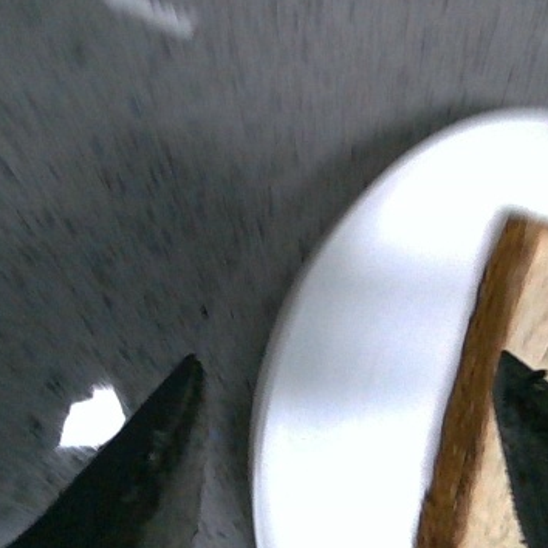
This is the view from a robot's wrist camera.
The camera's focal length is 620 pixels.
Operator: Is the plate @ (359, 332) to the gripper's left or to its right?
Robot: Right
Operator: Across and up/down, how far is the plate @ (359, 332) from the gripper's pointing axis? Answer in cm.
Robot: Right 1 cm, down 3 cm
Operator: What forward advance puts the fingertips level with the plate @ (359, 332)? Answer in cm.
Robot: 5 cm
